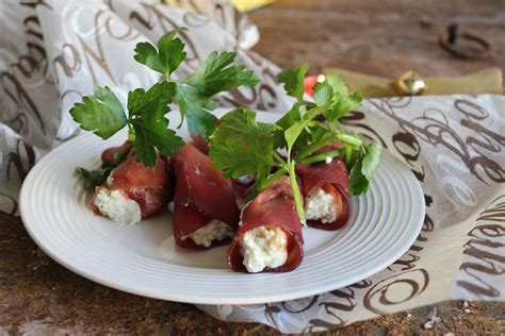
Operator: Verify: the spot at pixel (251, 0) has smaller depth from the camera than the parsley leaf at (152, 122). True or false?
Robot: False.
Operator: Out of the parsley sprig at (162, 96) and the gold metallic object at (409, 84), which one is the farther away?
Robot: The gold metallic object.
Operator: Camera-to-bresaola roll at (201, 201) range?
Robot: 54.0 cm.
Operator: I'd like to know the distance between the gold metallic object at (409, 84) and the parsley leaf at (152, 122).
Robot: 25.0 cm.
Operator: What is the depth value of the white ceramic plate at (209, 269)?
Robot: 51.7 cm.
